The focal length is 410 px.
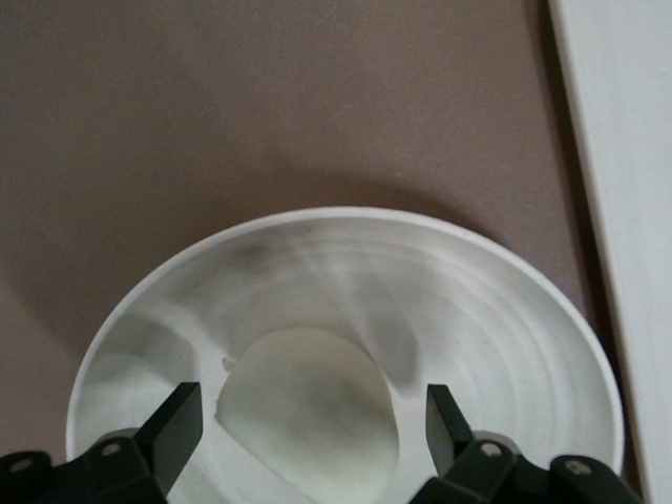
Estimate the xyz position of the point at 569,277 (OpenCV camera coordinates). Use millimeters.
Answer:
(85, 8, 149)

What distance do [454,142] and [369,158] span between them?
0.029 meters

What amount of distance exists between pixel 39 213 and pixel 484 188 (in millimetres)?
156

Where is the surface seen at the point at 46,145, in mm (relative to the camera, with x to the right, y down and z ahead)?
(-98, -37, 135)

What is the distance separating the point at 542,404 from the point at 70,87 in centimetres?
19.7

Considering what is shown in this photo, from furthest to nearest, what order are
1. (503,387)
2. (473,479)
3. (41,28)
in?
(503,387), (41,28), (473,479)

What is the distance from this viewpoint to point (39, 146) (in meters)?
0.135

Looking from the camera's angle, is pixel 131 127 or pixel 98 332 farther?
pixel 98 332

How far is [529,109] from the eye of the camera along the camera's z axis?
0.435 feet

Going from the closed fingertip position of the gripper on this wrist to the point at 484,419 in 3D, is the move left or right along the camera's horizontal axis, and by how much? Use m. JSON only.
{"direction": "right", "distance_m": 0.067}

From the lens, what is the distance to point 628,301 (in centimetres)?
14.6

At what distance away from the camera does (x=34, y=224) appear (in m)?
0.143

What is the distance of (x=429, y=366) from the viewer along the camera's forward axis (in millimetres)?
156

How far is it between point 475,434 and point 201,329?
0.335ft

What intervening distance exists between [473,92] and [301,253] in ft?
0.257

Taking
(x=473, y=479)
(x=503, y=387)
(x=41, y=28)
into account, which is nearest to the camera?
(x=473, y=479)

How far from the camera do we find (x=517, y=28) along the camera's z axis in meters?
0.126

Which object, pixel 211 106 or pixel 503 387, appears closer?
pixel 211 106

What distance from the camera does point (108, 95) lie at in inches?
5.15

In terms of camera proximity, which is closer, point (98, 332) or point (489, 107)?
point (489, 107)

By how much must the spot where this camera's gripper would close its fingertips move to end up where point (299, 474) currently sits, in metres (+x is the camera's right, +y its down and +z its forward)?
(-0.003, 0.009, -0.031)

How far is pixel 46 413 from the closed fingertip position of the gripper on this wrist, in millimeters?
109

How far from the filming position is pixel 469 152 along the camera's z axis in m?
0.136

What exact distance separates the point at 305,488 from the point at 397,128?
12.3 cm

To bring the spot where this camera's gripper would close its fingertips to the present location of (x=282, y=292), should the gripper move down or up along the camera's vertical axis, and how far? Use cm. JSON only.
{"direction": "up", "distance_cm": 4.9}

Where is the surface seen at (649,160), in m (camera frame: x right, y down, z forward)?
(0.103, -0.032, 0.133)

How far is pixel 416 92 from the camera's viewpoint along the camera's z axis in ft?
0.430
